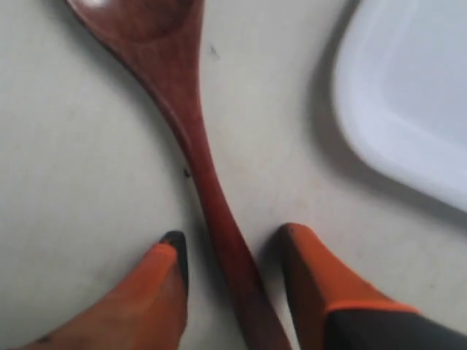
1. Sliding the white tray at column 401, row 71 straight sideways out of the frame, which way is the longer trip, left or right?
Left
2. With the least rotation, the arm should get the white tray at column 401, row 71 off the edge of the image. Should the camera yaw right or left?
Left
